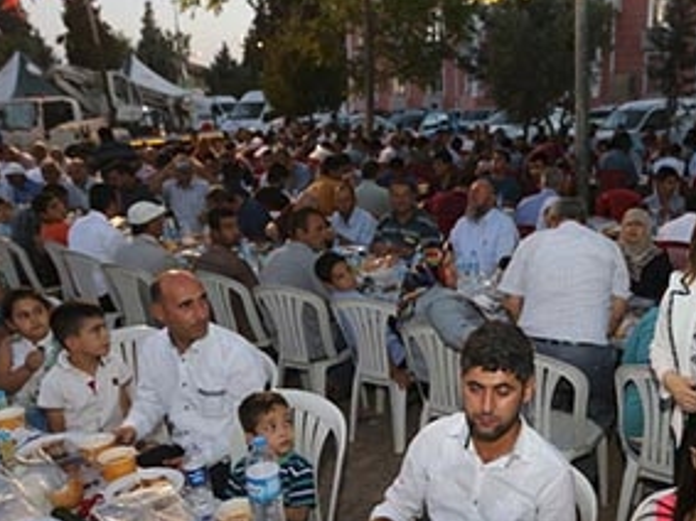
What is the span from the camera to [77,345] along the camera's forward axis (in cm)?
410

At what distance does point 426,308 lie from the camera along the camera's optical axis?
4.43 m

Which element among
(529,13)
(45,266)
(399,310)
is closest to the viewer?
(399,310)

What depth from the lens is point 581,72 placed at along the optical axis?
8208 mm

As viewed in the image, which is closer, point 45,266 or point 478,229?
point 478,229

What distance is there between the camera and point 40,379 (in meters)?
4.52

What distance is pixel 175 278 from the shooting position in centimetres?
387

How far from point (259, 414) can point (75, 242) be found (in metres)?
4.85

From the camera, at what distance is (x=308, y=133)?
2215 cm

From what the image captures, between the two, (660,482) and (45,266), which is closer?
(660,482)

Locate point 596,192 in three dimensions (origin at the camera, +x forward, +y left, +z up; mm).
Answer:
(10643, -3901, 1064)

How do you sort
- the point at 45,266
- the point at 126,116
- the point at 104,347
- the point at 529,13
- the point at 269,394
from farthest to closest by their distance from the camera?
the point at 126,116 > the point at 529,13 > the point at 45,266 > the point at 104,347 > the point at 269,394

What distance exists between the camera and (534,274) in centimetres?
435

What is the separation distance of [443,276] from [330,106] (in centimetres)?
2740

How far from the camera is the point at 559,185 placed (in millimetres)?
8326

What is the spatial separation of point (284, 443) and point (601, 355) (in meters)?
2.12

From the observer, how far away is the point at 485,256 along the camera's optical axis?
6536mm

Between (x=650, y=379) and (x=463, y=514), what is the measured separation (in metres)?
1.52

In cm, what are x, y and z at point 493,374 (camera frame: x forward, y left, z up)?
(234, -50, -39)

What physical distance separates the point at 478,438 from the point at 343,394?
11.8 ft

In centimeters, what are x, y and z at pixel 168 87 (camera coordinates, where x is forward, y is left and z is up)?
(3780, 842, 838)

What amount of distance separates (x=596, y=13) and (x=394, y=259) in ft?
88.6

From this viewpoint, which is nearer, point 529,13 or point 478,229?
point 478,229
